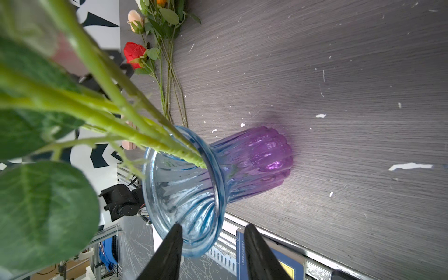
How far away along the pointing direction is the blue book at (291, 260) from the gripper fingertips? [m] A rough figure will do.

0.09 m

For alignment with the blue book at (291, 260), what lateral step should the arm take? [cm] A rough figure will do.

13 cm to the right

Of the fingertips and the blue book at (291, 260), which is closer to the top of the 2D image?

the fingertips

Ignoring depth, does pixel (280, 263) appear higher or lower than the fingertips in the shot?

lower

